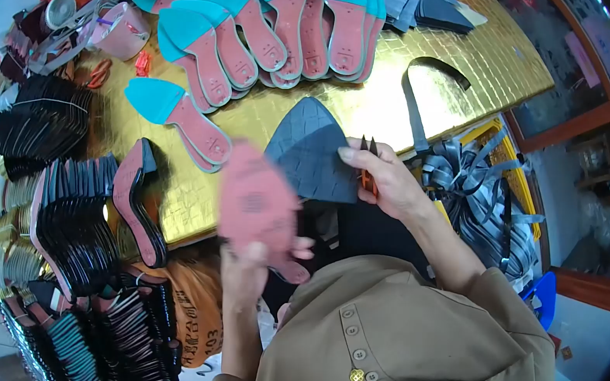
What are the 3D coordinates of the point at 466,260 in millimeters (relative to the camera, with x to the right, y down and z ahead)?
(229, 98, 271)

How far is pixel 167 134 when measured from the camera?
1.310ft

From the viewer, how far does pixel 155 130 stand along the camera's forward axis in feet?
1.33

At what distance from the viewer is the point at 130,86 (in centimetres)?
33.5

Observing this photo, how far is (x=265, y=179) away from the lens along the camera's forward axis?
21.5 centimetres

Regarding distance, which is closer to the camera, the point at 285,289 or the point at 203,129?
the point at 203,129

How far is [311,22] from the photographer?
314 mm

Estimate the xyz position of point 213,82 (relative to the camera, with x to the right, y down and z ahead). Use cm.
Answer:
(-15.7, -18.9, 36.6)

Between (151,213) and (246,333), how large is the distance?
29.4 cm

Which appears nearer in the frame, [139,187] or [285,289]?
[139,187]

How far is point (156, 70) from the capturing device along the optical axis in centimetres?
42.3

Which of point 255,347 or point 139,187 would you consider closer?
point 255,347

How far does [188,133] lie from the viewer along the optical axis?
1.219 feet

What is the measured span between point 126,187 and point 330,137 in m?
0.35

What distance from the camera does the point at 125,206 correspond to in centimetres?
34.0

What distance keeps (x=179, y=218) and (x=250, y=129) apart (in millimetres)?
204

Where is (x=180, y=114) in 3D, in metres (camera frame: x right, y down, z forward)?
(-0.224, -0.139, 0.377)

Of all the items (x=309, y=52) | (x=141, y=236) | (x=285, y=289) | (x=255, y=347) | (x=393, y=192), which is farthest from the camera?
(x=285, y=289)

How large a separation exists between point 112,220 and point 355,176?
0.51 m

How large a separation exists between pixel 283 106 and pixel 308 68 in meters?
0.08

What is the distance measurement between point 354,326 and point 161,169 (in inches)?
16.24

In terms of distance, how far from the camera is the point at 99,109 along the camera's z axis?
0.43 meters

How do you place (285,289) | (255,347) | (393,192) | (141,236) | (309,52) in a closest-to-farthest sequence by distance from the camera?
(393,192) < (255,347) < (309,52) < (141,236) < (285,289)
